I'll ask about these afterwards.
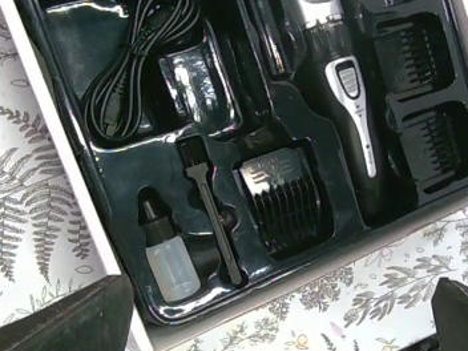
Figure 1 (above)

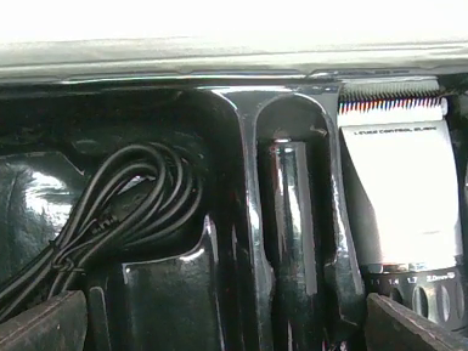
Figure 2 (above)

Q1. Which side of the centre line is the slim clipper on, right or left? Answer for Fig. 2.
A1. right

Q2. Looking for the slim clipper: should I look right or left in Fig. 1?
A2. right

